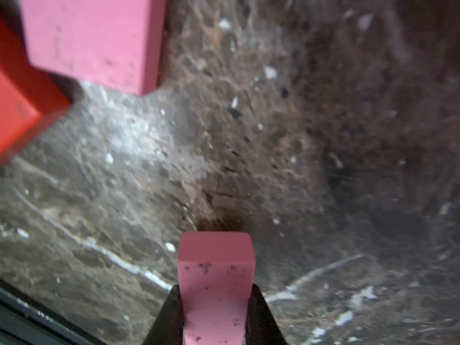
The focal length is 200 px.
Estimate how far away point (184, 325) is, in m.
0.09
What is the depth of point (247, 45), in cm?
6.0
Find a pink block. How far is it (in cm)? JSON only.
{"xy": [215, 258], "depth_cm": 7.3}
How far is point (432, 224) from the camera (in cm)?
9.1
